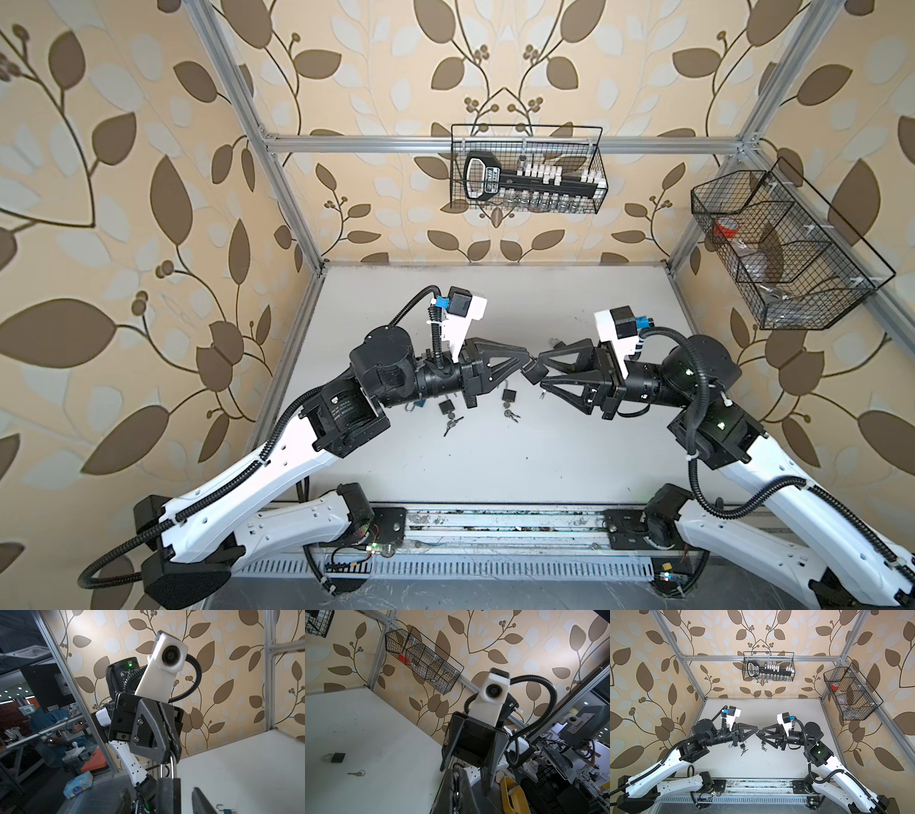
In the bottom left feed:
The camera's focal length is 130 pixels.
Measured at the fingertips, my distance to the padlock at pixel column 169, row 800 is 0.8 cm.
